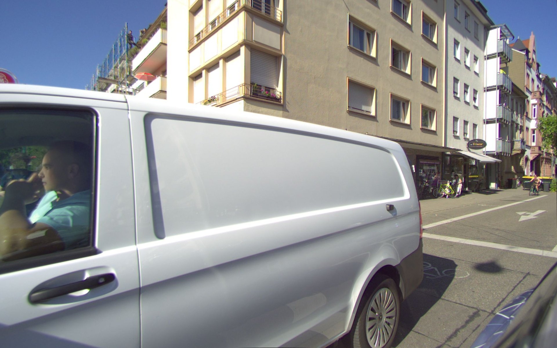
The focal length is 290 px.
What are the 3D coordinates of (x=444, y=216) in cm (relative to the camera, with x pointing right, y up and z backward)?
(603, -157, -1023)

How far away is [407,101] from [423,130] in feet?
7.31

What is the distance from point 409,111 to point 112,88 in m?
17.7

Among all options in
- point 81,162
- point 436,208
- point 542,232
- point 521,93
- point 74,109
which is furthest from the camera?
point 521,93

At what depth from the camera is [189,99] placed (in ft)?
4.39

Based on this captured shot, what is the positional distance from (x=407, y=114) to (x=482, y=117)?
43.1 ft

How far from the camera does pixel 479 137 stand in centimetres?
2454

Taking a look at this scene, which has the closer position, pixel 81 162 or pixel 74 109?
pixel 74 109

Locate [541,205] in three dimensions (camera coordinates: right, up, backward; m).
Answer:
(13.03, -1.61, -14.05)

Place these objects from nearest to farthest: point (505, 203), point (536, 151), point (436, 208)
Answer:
point (436, 208) → point (505, 203) → point (536, 151)

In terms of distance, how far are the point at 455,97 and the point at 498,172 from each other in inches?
499

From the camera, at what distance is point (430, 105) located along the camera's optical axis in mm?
18339

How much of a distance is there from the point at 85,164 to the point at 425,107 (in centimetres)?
2058

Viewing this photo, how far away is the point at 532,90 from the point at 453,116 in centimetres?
2781

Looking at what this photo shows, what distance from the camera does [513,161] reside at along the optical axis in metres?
31.7

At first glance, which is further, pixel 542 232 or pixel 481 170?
pixel 481 170

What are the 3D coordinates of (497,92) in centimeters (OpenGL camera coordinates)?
(1921, 652, -2489)

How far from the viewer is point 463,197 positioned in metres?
18.1

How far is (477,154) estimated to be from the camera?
20.6 meters

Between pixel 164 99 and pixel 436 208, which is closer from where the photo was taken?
pixel 164 99

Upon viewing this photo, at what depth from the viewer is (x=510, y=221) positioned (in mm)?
9038

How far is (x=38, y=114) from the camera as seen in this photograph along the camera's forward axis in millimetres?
1132

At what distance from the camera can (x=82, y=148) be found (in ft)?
4.55
